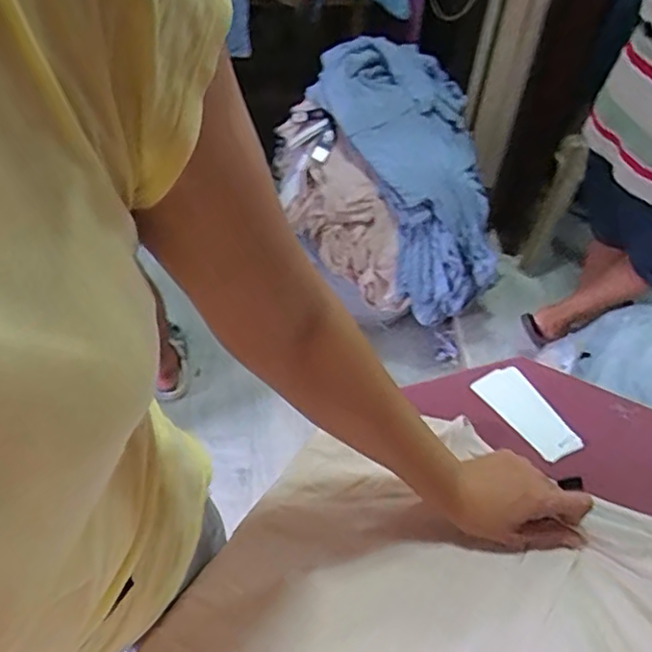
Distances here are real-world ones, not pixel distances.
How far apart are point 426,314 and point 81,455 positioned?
132.6cm

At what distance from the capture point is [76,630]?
0.358m

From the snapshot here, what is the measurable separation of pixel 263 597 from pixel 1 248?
40.6 centimetres

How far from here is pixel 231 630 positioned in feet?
1.674

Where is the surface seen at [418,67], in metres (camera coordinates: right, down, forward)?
(0.246, -0.685, 1.617)

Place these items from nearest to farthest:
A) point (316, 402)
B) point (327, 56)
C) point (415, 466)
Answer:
point (316, 402) → point (415, 466) → point (327, 56)

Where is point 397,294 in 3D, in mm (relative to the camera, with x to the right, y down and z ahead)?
(180, -79, 1535)

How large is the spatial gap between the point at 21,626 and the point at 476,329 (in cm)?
155.0

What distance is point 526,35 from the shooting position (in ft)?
4.943

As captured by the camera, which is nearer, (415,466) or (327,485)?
(415,466)

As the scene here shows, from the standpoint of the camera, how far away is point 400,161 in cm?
142.5

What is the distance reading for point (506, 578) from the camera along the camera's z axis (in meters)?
0.524

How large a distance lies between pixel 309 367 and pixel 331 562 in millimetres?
201

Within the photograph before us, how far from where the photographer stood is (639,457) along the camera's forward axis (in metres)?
0.610

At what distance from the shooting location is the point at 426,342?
5.887 feet

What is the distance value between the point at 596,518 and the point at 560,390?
0.523 feet

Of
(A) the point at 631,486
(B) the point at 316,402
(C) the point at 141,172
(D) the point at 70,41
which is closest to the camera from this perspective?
(D) the point at 70,41

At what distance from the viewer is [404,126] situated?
146.4 centimetres

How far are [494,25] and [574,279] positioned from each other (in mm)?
769

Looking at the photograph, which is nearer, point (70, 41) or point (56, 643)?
point (70, 41)

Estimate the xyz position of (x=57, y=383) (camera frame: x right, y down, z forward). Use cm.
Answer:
(-10.9, 2.3, 24.8)

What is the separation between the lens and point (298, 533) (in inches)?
21.99

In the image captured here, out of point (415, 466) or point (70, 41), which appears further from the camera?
point (415, 466)
